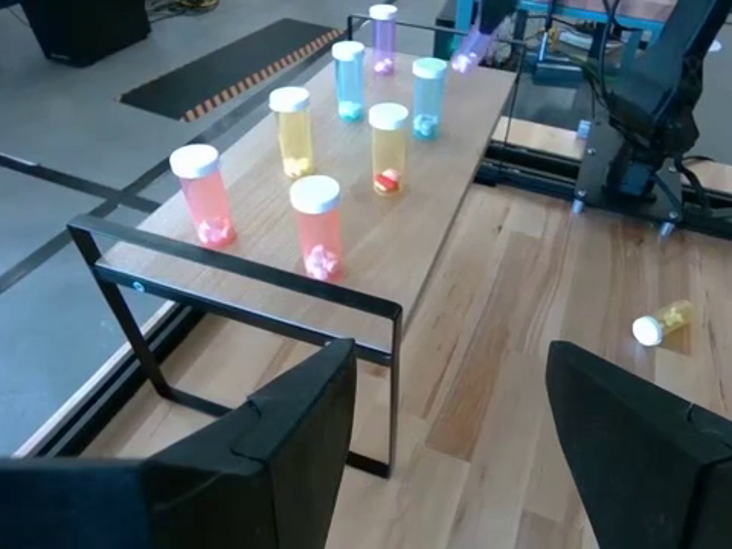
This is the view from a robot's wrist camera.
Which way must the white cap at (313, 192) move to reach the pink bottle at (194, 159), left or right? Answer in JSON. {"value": "left"}
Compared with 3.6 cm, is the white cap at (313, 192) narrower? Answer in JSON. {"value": true}
